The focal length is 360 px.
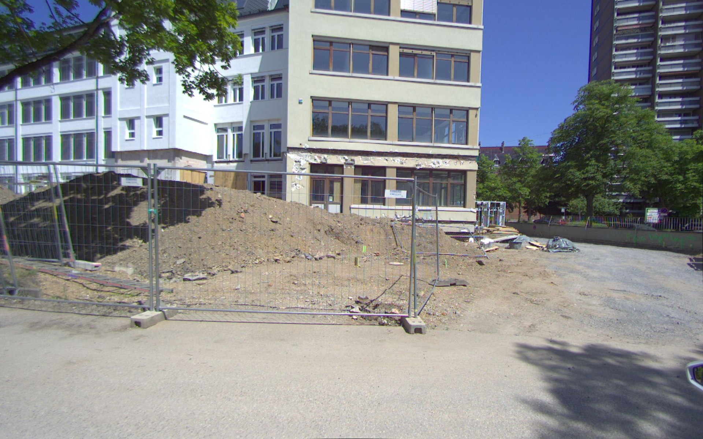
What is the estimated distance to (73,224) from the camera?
9406 mm

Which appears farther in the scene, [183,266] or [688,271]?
[688,271]

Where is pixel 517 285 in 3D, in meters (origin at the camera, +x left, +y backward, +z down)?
(-3.69, -8.12, 1.37)

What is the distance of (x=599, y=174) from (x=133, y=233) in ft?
112

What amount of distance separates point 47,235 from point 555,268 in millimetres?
14298

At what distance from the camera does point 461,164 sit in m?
25.3

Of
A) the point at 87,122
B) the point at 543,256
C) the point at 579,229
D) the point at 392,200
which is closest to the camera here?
the point at 543,256

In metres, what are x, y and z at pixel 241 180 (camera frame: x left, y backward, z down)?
(9.74, -31.16, -3.48)

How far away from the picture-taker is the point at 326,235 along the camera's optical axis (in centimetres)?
1381

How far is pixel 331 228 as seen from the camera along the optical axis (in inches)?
546

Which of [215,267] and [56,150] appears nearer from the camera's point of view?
[215,267]

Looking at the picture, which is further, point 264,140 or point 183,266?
point 264,140

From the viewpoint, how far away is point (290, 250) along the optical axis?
1100 cm

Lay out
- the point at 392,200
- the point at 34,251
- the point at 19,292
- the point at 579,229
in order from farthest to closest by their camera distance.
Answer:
the point at 579,229, the point at 392,200, the point at 34,251, the point at 19,292

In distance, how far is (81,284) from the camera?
6.32 m

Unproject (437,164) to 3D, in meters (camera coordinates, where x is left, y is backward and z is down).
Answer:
(-5.79, -25.05, -3.88)

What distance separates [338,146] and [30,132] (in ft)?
128

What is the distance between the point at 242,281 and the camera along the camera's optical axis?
7.18 m

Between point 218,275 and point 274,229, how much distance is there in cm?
391

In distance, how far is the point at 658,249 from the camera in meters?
19.1

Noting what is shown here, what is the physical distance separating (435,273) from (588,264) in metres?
7.24

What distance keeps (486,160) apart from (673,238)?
3143 centimetres

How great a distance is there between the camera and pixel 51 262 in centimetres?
745
